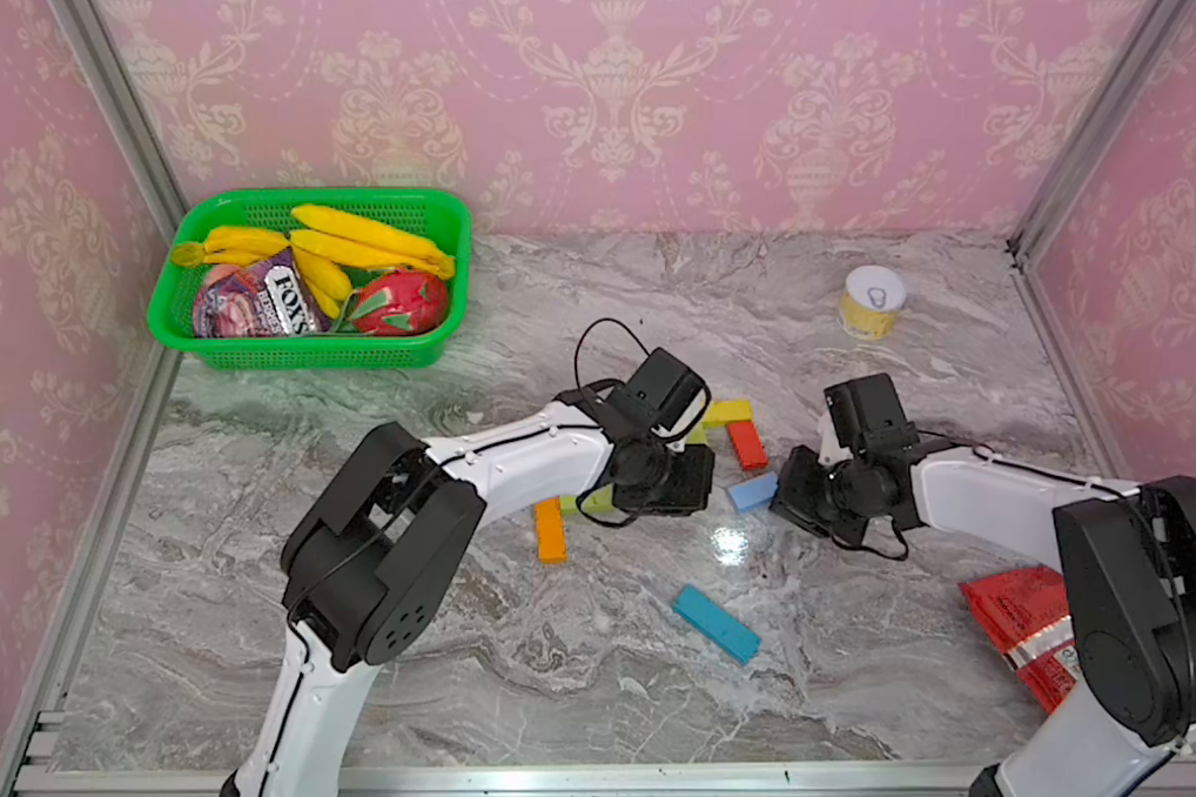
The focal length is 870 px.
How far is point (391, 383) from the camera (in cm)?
108.0
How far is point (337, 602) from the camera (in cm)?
53.9
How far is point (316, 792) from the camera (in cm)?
63.8
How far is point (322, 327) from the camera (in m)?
1.108
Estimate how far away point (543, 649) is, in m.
0.877
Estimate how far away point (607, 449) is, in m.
0.693
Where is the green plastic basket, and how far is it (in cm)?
(174, 305), 107.2 cm
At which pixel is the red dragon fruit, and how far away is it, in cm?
(395, 302), 105.2 cm
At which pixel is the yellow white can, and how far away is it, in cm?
(872, 294), 109.9 cm
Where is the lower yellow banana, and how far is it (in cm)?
(328, 288), 111.3 cm
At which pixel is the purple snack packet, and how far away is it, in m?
(271, 300), 1.075 m
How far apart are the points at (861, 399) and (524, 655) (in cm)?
41.5
